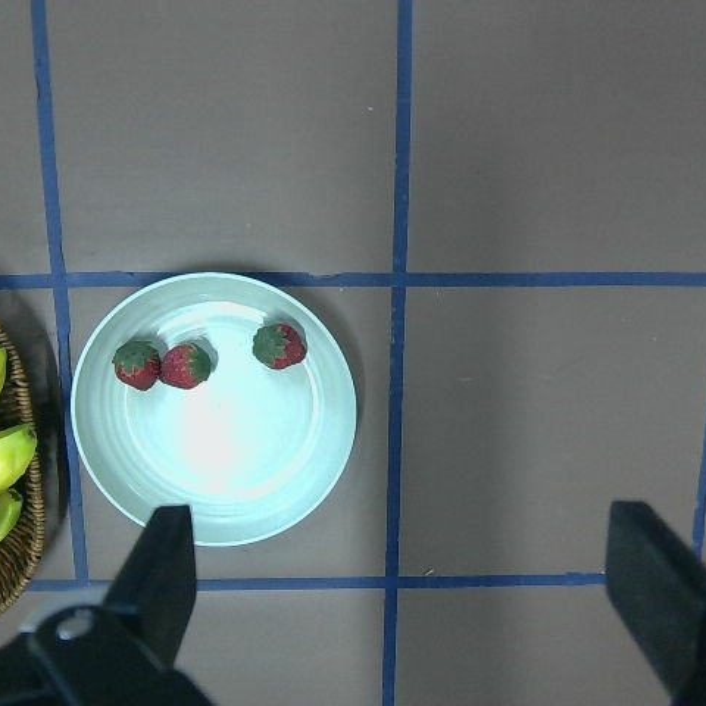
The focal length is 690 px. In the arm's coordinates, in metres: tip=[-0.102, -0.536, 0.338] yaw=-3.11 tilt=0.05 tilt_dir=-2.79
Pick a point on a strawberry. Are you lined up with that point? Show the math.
Strawberry: pixel (277, 344)
Spot straight below the gripper: (355, 315)
Gap right in the picture: about -0.053 m
Gap up in the picture: about -0.014 m
Picture right, in the arm's axes = (cos(yaw), sin(yaw)) = (cos(-3.11), sin(-3.11)) = (-1.000, -0.032)
Picture up, in the arm's axes = (-sin(yaw), cos(yaw)) = (0.032, -1.000)
Move = gap right * picture right + gap up * picture up = -0.053 * (-1.000, -0.032) + (-0.014) * (0.032, -1.000) = (0.053, 0.016) m
New position = tip + move = (-0.102, -0.536) + (0.053, 0.016) = (-0.049, -0.520) m
Length of the move = sqrt(0.053^2 + 0.016^2) = 0.055 m
Lined up (within 0.02 m)? 0.055 >= 0.02, so no
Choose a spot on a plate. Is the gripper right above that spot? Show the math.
Plate: pixel (247, 447)
Spot straight below the gripper: (355, 315)
Gap right in the picture: about -0.080 m
Gap up in the picture: about -0.096 m
Picture right, in the arm's axes = (cos(yaw), sin(yaw)) = (cos(-3.11), sin(-3.11)) = (-1.000, -0.032)
Picture up, in the arm's axes = (-sin(yaw), cos(yaw)) = (0.032, -1.000)
Move = gap right * picture right + gap up * picture up = -0.080 * (-1.000, -0.032) + (-0.096) * (0.032, -1.000) = (0.077, 0.099) m
New position = tip + move = (-0.102, -0.536) + (0.077, 0.099) = (-0.025, -0.437) m
Length of the move = sqrt(0.077^2 + 0.099^2) = 0.125 m
Lined up (within 0.02 m)? 0.125 >= 0.02, so no
